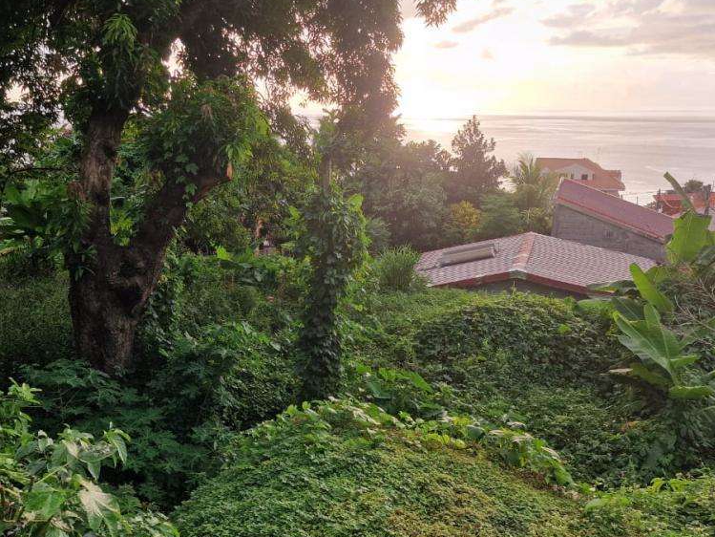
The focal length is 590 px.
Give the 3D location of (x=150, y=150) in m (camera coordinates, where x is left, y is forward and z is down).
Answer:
(2.45, 6.70, -1.39)

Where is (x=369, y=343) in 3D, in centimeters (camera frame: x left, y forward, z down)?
(-18, 942, 119)

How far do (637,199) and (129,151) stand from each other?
43591 millimetres

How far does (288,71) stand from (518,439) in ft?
21.8

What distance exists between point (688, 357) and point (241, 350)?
4.78 meters

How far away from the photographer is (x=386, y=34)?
8945 mm

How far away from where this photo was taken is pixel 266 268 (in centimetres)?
1064

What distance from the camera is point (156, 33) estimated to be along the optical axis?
258 inches

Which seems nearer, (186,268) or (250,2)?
(250,2)

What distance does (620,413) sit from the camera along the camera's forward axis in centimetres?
708

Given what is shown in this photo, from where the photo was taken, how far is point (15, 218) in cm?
892

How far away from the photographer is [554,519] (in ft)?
13.6

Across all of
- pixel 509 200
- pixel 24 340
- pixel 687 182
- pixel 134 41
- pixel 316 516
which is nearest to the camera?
pixel 316 516

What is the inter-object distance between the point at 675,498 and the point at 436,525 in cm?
194

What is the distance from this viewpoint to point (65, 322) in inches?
303

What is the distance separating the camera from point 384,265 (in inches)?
589

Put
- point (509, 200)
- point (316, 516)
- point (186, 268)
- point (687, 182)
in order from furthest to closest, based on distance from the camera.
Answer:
1. point (509, 200)
2. point (687, 182)
3. point (186, 268)
4. point (316, 516)

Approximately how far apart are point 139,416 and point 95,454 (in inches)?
124

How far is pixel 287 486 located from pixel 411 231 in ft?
81.2

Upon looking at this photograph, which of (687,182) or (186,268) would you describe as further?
(687,182)

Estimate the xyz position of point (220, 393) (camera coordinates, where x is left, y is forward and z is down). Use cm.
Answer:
(147, 616, 132)

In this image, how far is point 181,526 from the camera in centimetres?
375

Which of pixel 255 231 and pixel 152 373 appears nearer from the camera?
pixel 152 373
